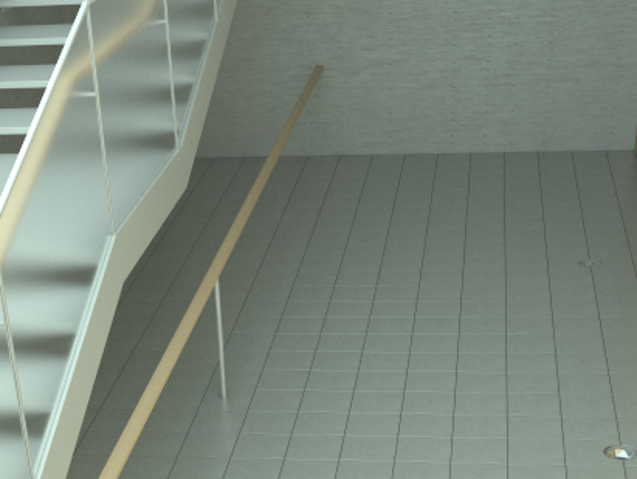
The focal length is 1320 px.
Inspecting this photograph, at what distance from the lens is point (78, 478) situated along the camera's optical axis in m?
7.57

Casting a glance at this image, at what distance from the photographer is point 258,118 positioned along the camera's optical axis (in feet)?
46.0

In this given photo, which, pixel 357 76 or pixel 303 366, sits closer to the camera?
pixel 303 366

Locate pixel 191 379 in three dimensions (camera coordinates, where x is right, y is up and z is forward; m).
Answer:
(-0.85, -0.91, 8.88)

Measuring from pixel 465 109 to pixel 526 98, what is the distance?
577 millimetres

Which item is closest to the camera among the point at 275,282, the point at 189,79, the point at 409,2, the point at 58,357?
the point at 58,357

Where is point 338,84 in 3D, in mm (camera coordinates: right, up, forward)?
(178, 1433, 13831)

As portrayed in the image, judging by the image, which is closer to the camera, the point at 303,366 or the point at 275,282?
the point at 303,366

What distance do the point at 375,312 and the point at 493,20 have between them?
4.53m

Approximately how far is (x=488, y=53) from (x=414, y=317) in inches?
177

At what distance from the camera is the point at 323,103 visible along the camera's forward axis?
45.6 ft

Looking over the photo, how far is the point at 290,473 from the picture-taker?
7545mm

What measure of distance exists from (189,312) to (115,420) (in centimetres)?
111

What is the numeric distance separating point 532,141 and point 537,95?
1.42 feet

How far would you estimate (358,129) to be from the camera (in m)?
13.9

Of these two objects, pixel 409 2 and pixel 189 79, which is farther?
pixel 409 2

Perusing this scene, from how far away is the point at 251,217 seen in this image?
1220 cm

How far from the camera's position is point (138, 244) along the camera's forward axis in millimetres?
6823

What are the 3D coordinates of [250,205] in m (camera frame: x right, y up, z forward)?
(-0.48, 0.22, 9.54)

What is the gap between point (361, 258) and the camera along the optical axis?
11.1 metres

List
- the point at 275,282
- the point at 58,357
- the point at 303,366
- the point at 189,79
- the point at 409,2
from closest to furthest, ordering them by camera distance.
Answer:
the point at 58,357
the point at 189,79
the point at 303,366
the point at 275,282
the point at 409,2

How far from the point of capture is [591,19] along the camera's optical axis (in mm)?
13408

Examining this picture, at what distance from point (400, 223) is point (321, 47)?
262 centimetres
